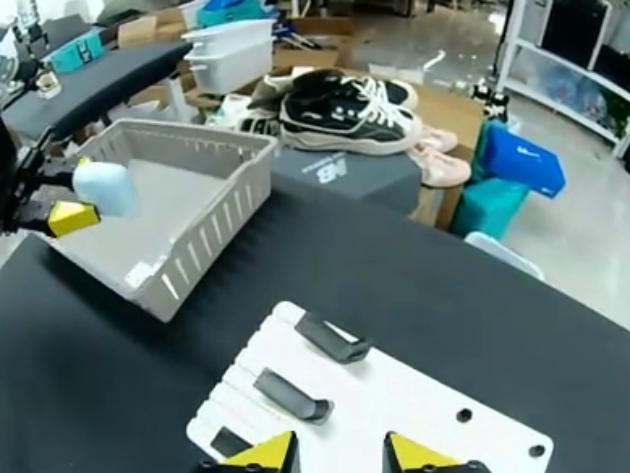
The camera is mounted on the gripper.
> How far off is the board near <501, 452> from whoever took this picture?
The camera is 213 millimetres from the board near <501, 452>.
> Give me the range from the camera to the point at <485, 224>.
About 1097 millimetres from the camera.
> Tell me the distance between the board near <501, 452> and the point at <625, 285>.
Roughly 1712 millimetres.
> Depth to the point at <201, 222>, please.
I'd estimate 323 millimetres.
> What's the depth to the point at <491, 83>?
About 2600 millimetres.
